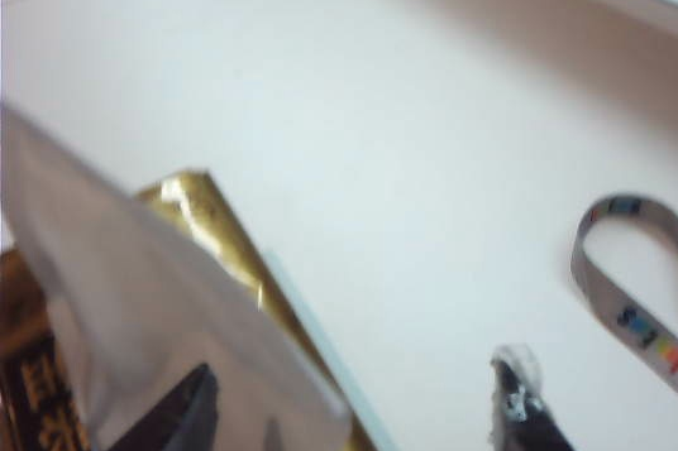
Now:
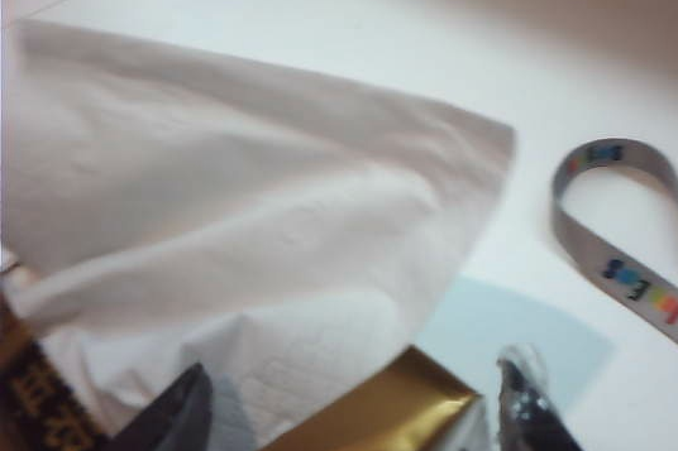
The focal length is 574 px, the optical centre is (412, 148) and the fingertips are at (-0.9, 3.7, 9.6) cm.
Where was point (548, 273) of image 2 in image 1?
[564, 313]
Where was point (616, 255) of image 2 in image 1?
[629, 304]
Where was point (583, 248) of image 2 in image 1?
[600, 293]
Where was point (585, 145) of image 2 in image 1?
[609, 197]
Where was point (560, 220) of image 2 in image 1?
[582, 264]
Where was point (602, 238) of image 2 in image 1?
[618, 286]
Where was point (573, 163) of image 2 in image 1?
[596, 212]
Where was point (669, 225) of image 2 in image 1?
[677, 281]
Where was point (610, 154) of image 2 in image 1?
[629, 208]
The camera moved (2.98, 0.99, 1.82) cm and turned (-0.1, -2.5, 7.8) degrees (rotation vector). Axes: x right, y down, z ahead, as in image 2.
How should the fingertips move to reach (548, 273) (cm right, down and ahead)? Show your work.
Match in image 1: (564, 313)
Lens distortion: small
Corrected for the turn = (564, 313) rotated by (0.1, 2.5, -7.8) degrees = (612, 290)
Shift in x = 612 - 548 = 64 px
Pixels from centre = 612 - 412 = 200 px
Depth = (focal length * move right - pixels from centre * move ahead) / shift = (574 * 2.98 - 200 * 1.82) / 64 = (1710.52 - 364) / 64 = 1346.52 / 64 = 21.0 cm
Right of the camera = (x - centre x) * depth / focal length = (548 - 412) * 21.0 / 574 = 5.0 cm
Down from the camera = (y - centre y) * depth / focal length = (273 - 148) * 21.0 / 574 = 4.6 cm
From the fingertips = (right, down, depth) - fingertips = (5.0, 4.6, 21.0) - (-0.9, 3.7, 9.6) = (5.9, 0.9, 11.4) cm
Between the fingers? no
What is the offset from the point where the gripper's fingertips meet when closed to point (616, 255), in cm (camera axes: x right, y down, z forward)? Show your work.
Match in image 1: (629, 304)
Lens distortion: small
Corrected for the turn = (629, 304) rotated by (0.1, 2.5, -7.8) degrees = (678, 273)
Shift in x = 678 - 616 = 62 px
Pixels from centre = 678 - 412 = 266 px
Depth = (focal length * move right - pixels from centre * move ahead) / shift = (574 * 2.98 - 266 * 1.82) / 62 = (1710.52 - 484.12) / 62 = 1226.4 / 62 = 19.8 cm
Right of the camera = (x - centre x) * depth / focal length = (616 - 412) * 19.8 / 574 = 7.0 cm
Down from the camera = (y - centre y) * depth / focal length = (255 - 148) * 19.8 / 574 = 3.7 cm
From the fingertips = (right, down, depth) - fingertips = (7.0, 3.7, 19.8) - (-0.9, 3.7, 9.6) = (7.9, 0.0, 10.2) cm
Between the fingers? no
